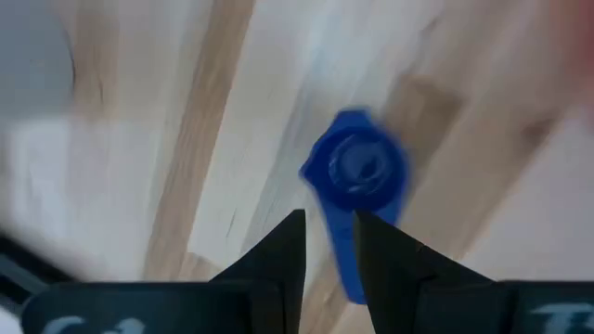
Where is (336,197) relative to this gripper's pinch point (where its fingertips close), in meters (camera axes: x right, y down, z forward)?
(0.011, -0.004, 0.064)

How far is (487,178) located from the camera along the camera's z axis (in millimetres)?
162

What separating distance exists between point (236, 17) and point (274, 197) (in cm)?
11.5

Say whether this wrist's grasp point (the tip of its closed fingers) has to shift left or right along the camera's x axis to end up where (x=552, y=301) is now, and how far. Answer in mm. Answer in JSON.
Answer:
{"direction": "right", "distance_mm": 20}

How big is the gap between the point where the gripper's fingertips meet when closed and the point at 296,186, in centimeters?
9.0

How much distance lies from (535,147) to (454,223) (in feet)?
0.186

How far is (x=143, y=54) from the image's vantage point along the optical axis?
8.09 inches

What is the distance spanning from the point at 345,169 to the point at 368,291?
0.095 metres

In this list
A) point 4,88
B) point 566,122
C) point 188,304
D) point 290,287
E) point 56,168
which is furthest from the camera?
point 56,168

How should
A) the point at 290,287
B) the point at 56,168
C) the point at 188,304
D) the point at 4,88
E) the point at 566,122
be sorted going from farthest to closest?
the point at 56,168
the point at 4,88
the point at 566,122
the point at 290,287
the point at 188,304

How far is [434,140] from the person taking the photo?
0.165m

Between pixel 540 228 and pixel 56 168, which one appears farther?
pixel 56 168

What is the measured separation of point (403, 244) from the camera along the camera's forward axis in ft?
0.247

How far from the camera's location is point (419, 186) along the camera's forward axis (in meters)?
0.174

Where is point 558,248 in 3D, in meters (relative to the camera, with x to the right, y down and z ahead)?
(0.140, 0.042, 0.161)

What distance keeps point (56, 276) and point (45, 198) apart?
0.266 feet

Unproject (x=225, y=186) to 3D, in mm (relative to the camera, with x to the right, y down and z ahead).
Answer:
(-53, 11, 215)

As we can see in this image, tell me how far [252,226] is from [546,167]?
0.178 m

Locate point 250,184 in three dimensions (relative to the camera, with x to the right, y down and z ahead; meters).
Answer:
(-0.034, 0.010, 0.208)

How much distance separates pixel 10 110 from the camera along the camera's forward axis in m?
0.201

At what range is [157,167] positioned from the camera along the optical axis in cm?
22.9

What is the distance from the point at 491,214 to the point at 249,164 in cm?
14.9

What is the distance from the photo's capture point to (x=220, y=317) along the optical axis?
3.6cm

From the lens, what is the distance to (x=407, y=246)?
0.075 meters

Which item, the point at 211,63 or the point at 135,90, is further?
the point at 135,90

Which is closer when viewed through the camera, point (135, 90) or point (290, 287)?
point (290, 287)

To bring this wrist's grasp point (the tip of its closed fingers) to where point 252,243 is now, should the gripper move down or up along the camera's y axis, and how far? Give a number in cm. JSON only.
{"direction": "down", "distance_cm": 3.5}
